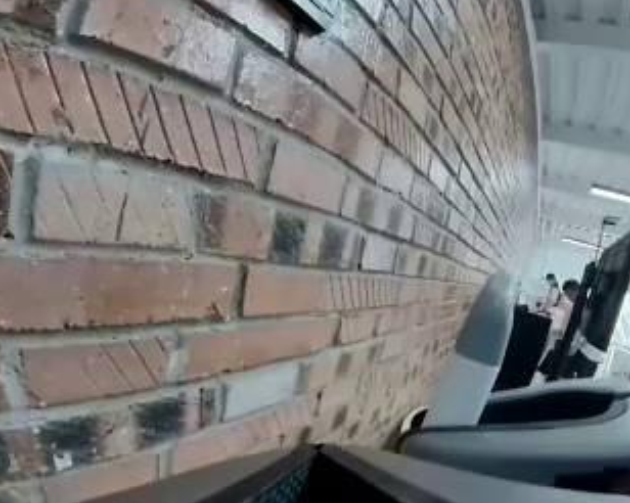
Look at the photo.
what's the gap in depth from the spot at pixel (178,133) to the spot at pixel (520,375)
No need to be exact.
164 cm more distance.
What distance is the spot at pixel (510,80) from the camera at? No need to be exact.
I'd estimate 108 cm.
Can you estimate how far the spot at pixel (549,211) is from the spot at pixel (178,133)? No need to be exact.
It's about 468 cm.
